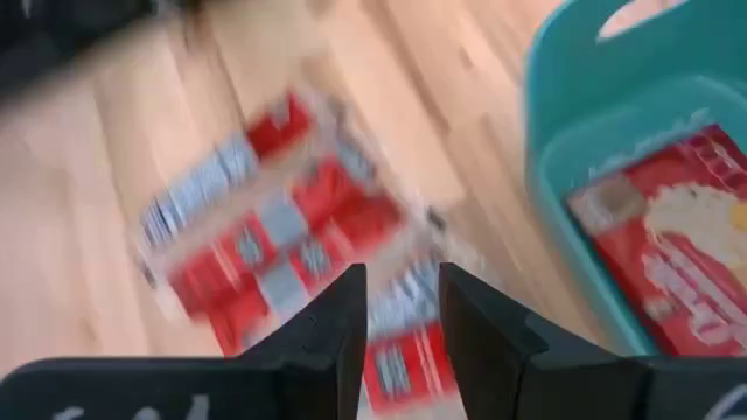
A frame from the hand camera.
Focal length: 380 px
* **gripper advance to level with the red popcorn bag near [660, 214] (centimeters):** 10.6
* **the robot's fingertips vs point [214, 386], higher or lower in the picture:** higher
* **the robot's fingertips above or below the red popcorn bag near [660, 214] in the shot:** below
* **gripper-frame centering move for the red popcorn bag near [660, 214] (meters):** right: 0.156; down: 0.021
